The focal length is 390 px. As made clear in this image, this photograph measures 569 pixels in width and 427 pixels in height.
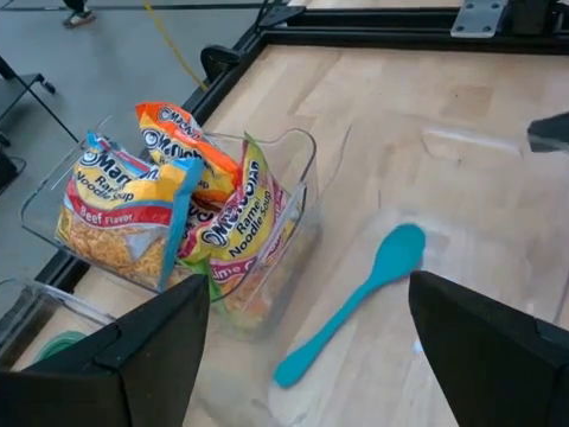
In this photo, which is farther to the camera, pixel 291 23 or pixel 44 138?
pixel 44 138

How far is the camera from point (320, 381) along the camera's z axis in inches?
12.01

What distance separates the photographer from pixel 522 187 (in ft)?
1.21

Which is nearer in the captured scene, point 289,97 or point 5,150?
point 289,97

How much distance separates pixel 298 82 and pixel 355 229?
269 mm

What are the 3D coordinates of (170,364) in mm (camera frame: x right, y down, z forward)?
(-23, 31, 77)

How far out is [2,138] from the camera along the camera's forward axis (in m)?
2.38

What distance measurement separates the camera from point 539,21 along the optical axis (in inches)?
17.95

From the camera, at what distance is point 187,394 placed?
8.8 centimetres

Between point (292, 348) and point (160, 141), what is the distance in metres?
0.22

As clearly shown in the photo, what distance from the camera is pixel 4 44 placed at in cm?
346.7

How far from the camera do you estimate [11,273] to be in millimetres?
1680

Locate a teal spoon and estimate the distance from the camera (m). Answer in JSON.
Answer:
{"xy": [356, 301], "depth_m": 0.337}

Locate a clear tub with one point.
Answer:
[296, 178]

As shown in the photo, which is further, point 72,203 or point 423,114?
point 423,114

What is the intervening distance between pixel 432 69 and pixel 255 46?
27.3 centimetres

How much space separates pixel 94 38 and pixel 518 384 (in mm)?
3737

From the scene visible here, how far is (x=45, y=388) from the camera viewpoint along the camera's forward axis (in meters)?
0.04

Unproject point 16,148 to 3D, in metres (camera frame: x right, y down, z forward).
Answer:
(-1.693, -0.407, 2.345)
